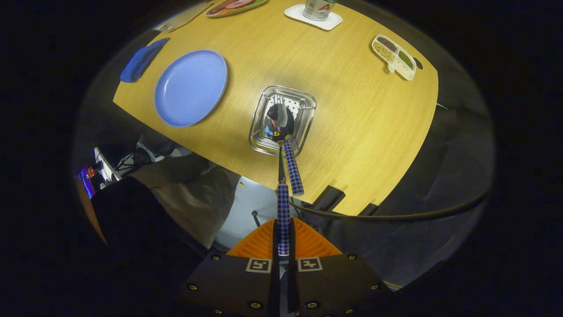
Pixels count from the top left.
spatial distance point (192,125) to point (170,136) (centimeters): 8.6
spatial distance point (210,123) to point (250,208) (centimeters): 101.1
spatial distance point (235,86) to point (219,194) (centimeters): 35.7
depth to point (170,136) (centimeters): 27.9
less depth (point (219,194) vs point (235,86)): point (235,86)
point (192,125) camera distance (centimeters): 27.1
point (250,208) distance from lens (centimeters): 112.6
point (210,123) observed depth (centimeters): 27.2
